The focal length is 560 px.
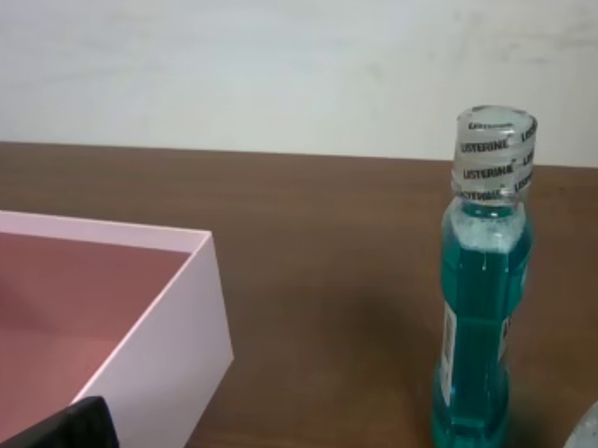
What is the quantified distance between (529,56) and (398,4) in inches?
5.45

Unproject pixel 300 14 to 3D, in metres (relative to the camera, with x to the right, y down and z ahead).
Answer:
(0.003, -0.209, 0.563)

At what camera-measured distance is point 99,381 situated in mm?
227

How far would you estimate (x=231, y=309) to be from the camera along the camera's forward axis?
16.01 inches

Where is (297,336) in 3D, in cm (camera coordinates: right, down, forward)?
(0.0, 7.4, 37.4)

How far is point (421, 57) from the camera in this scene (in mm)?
553

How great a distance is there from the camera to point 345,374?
339mm

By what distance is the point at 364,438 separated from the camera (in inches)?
11.69

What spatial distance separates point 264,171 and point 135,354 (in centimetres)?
38.0

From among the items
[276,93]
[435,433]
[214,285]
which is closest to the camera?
[435,433]

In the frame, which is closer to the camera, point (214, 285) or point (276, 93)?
point (214, 285)

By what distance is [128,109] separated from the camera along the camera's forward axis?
26.32 inches

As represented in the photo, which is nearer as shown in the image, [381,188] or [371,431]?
[371,431]

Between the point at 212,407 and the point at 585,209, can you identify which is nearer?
the point at 212,407

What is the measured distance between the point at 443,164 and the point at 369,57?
139 mm

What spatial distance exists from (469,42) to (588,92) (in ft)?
0.43

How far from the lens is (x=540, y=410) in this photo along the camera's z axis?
0.982 feet

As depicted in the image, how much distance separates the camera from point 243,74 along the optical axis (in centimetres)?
61.2

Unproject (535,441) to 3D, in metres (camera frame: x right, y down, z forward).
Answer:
(0.125, 0.116, 0.282)

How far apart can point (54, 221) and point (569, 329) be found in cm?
32.8

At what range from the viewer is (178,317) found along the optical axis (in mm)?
284

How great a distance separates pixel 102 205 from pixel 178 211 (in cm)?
7.7

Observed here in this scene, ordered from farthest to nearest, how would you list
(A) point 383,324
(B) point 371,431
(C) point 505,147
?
(A) point 383,324 > (B) point 371,431 > (C) point 505,147
